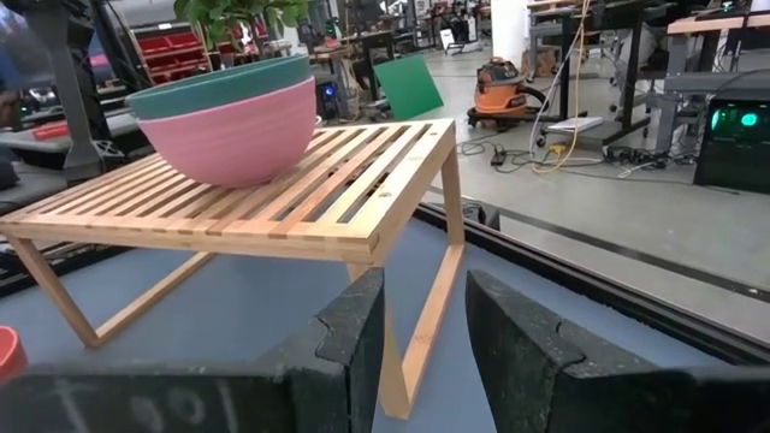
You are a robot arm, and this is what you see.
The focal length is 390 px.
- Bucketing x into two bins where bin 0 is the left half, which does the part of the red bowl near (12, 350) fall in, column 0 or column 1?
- Column 0
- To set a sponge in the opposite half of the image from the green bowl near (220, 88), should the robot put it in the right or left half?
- Right
